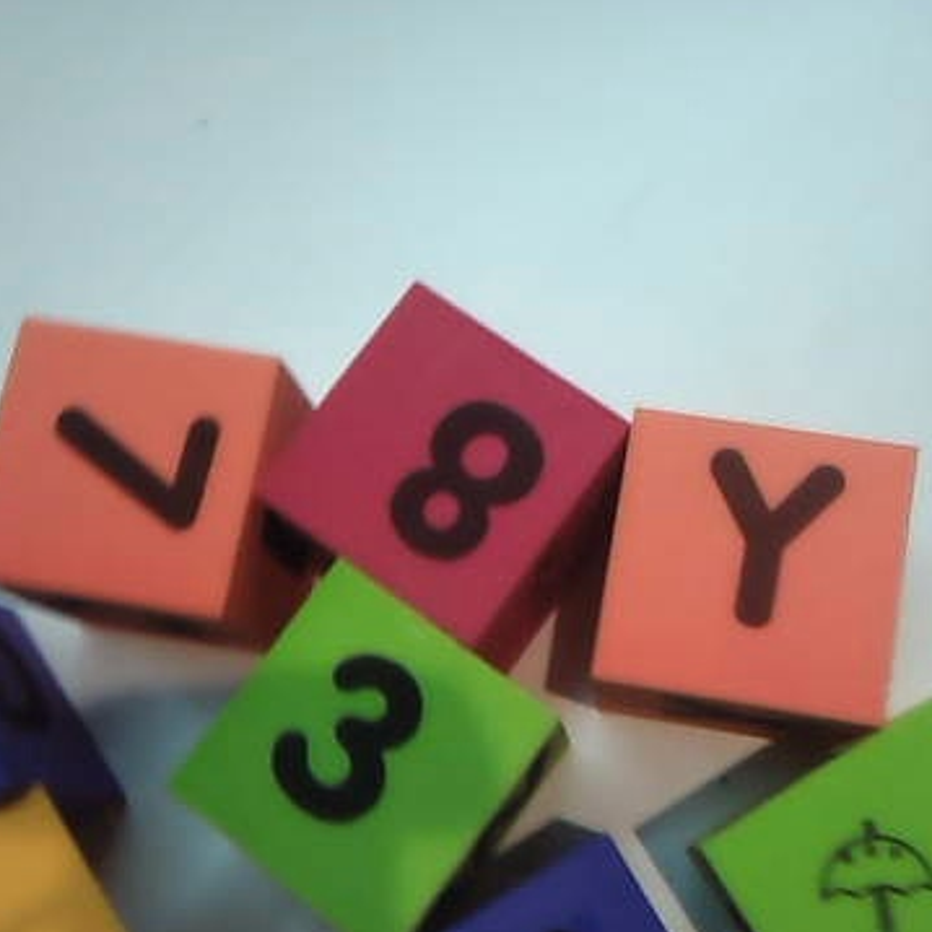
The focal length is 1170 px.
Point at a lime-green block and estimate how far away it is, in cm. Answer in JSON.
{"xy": [909, 891], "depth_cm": 19.3}
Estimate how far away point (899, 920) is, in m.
0.19
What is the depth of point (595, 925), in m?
0.20
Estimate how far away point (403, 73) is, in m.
0.29
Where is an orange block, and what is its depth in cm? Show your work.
Location: (759, 541)
Edges: (612, 553), (898, 592)
Span in pixels = √((898 - 612)² + (592 - 553)²) = 289 px
Real span ≈ 4.9 cm
Depth = focal length · real span / span in pixels = 1170 · 4.9 / 289 = 19.8 cm
